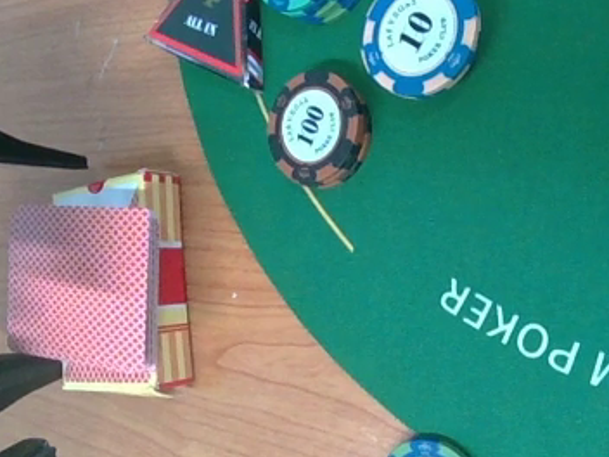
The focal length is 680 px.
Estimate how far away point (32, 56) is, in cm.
35.8
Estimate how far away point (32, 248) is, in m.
0.297
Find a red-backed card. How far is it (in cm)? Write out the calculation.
Location: (82, 277)
Edges: (80, 363), (84, 209)
Span in pixels = sqrt((84 - 80)^2 + (363 - 209)^2) = 154 px
Actual span ≈ 6.3 cm
Depth = focal length * actual span / span in pixels = 680 * 6.3 / 154 = 27.8 cm
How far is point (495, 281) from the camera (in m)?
0.214
